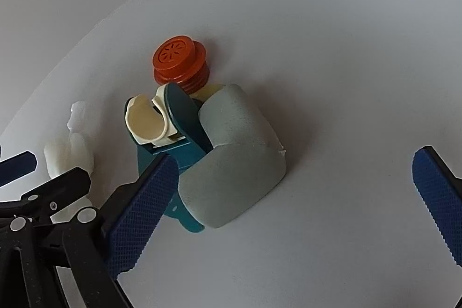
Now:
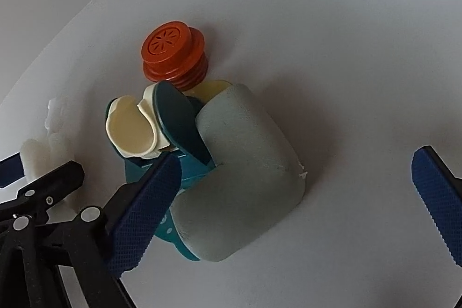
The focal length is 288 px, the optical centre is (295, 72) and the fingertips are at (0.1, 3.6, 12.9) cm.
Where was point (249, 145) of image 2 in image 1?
[240, 129]
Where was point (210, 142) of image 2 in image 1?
[209, 129]
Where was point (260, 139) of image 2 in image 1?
[248, 124]
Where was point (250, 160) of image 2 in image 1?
[240, 141]
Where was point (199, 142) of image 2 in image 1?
[201, 131]
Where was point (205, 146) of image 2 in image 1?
[205, 134]
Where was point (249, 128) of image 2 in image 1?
[239, 117]
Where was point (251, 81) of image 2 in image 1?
[244, 82]
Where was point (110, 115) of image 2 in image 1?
[128, 109]
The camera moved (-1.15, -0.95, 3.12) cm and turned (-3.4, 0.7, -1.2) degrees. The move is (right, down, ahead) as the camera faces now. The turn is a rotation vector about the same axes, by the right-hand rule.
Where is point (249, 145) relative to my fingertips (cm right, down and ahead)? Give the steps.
Match in image 1: (240, 129)
Lens distortion: small
With the camera's turn undone = (240, 129) rotated by (3.4, -0.7, 1.2) degrees = (236, 110)
Parallax in y = 110 − 145 = -35 px
Pixels from centre = 110 − 72 = 38 px
Depth = (focal length × move down − pixels from centre × move ahead) / parallax = (288 × (-0.95) − 38 × 3.12) / (-35) = (-273.6 − 118.56) / (-35) = -392.16 / (-35) = 11.2 cm
Right of the camera = (x − centre x) × depth / focal length = (249 − 295) × 11.2 / 288 = -1.8 cm
Down from the camera = (y − centre y) × depth / focal length = (145 − 72) × 11.2 / 288 = 2.8 cm
From the fingertips = (right, down, depth) − fingertips = (-1.8, 2.8, 11.2) − (0.1, 3.6, 12.9) = (-1.9, -0.8, -1.7) cm
Is that point where the fingertips would close? maybe
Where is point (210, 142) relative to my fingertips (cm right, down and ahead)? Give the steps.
Match in image 1: (209, 129)
Lens distortion: small
With the camera's turn undone = (209, 129) rotated by (3.4, -0.7, 1.2) degrees = (205, 110)
Parallax in y = 110 − 142 = -32 px
Pixels from centre = 110 − 72 = 38 px
Depth = (focal length × move down − pixels from centre × move ahead) / parallax = (288 × (-0.95) − 38 × 3.12) / (-32) = (-273.6 − 118.56) / (-32) = -392.16 / (-32) = 12.3 cm
Right of the camera ≈ -3.9 cm
Down from the camera ≈ 3.1 cm
From the fingertips = (right, down, depth) − fingertips = (-3.9, 3.1, 12.3) − (0.1, 3.6, 12.9) = (-4.0, -0.5, -0.6) cm
Is that point where the fingertips would close? maybe
